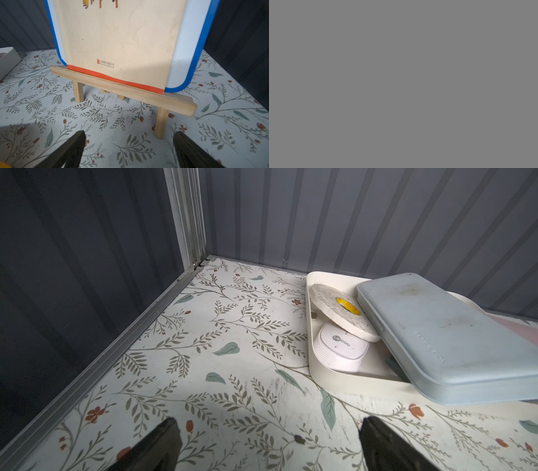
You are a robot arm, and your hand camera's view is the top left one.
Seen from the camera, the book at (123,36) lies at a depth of 106 millimeters.
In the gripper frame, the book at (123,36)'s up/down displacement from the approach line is 84 millimeters up.
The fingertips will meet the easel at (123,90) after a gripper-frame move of 10 millimeters left, 21 millimeters up and 49 millimeters forward.
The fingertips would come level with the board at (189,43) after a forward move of 38 millimeters.
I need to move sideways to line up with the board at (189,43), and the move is 58 millimeters right.
